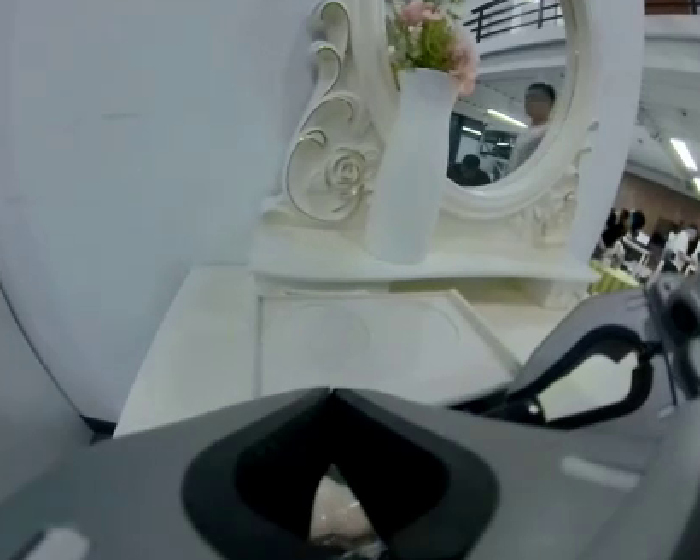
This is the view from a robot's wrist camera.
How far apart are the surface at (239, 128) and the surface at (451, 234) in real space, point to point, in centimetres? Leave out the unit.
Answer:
40
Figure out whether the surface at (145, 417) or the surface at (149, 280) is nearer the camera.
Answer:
surface at (145, 417)
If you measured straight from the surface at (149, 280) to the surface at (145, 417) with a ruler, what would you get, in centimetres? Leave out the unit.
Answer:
30
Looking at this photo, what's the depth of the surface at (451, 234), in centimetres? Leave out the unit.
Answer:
46
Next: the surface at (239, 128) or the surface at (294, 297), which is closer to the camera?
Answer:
surface at (294, 297)
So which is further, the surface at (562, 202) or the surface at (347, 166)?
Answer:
surface at (562, 202)
